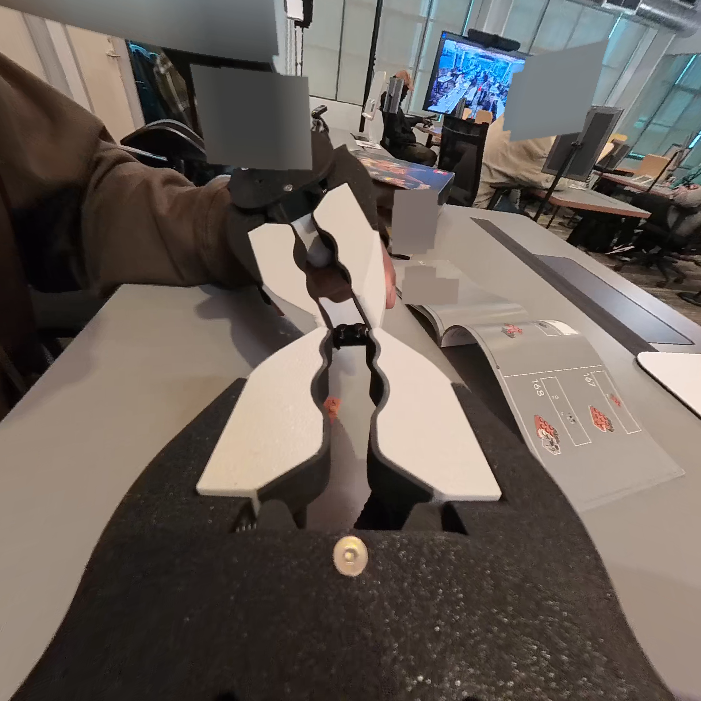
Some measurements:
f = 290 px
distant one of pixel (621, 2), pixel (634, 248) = pixel (621, 2)
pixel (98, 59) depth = 254.4 cm
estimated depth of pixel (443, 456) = 7.2 cm
